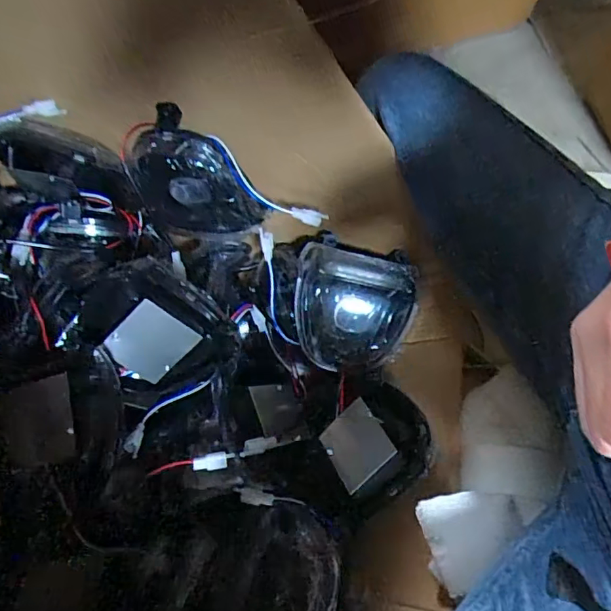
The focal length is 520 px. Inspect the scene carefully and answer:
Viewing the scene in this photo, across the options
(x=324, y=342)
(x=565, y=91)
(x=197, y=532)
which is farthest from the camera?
(x=565, y=91)

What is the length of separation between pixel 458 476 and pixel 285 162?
339 mm

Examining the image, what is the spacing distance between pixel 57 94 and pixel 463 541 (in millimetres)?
533

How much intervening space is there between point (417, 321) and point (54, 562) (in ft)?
1.351

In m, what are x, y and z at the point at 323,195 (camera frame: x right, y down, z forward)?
(0.018, -0.110, 0.518)

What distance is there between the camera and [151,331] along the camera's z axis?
46.0 centimetres

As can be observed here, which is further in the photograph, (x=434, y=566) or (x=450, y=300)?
(x=450, y=300)

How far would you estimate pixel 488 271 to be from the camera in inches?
19.95

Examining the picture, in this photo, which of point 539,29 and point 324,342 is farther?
point 539,29

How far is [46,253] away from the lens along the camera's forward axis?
1.605 ft

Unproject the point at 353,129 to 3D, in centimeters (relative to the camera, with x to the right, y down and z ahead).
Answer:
(4.0, -14.8, 43.6)

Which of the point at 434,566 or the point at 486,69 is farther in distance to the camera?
the point at 486,69

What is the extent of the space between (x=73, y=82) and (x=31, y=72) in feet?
0.115

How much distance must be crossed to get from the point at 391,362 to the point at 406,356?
1.7 cm

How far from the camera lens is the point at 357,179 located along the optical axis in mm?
485

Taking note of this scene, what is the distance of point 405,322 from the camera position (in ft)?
1.830

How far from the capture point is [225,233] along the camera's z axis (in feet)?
1.816

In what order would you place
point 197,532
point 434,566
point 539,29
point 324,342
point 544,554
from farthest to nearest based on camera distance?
point 539,29, point 324,342, point 197,532, point 434,566, point 544,554

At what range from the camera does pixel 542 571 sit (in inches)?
13.78

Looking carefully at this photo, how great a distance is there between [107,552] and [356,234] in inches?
15.64

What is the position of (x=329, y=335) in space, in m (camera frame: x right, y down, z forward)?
(0.026, 0.033, 0.560)

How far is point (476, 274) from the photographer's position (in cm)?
51.2

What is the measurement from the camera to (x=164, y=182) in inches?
20.39
